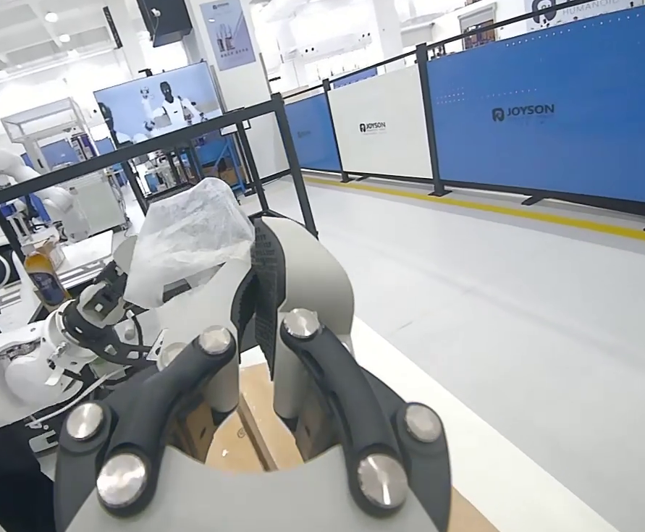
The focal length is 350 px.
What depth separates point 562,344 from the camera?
4.700 feet

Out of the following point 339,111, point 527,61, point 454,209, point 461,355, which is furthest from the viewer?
point 339,111

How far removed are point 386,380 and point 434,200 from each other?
248.4cm

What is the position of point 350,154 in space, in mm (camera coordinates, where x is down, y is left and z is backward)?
(-1103, -271, -3690)

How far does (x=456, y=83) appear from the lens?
244.3cm

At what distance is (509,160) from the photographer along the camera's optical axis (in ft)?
7.986

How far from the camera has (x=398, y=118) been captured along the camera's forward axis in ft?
9.698

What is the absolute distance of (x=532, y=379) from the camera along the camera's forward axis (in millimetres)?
1327

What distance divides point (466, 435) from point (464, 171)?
255.0 centimetres

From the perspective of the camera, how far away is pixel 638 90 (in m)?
1.695

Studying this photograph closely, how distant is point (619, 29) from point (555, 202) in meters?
1.072

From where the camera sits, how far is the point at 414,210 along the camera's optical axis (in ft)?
9.244

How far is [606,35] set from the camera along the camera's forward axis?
167.6 cm

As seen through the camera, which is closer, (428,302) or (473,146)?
(428,302)

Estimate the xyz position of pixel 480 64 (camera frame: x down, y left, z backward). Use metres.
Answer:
(-1.250, -0.994, -2.245)

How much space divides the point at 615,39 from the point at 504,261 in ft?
3.829

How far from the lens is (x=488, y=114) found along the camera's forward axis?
7.801ft

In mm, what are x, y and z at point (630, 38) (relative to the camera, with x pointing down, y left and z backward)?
(-1011, -1397, -1606)

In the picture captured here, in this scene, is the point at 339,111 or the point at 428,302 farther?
the point at 339,111

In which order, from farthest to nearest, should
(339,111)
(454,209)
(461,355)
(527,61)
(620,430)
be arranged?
(339,111) > (454,209) > (527,61) > (461,355) > (620,430)

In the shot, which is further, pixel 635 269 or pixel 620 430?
pixel 635 269

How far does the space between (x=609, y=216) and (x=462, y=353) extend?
142.1 cm

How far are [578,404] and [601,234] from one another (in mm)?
1188
